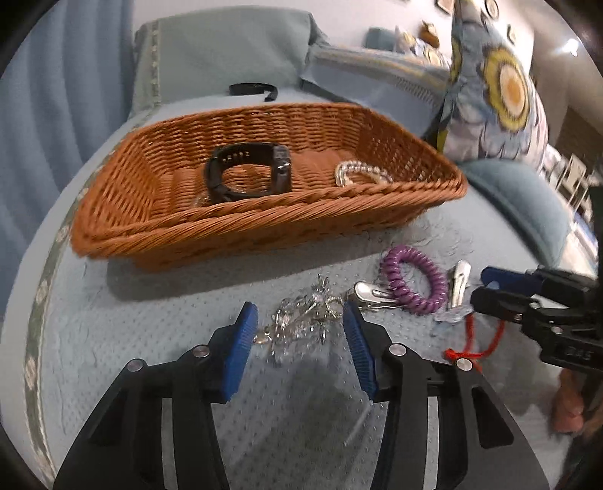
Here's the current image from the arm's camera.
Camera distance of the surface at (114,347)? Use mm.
About 102 mm
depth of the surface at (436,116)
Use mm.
About 359 mm
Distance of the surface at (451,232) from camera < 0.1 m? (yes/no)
No
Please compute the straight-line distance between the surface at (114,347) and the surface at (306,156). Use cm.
About 25.2 cm
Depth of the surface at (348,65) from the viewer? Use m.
About 0.586 m
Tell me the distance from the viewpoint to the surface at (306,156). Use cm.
About 24.4 cm
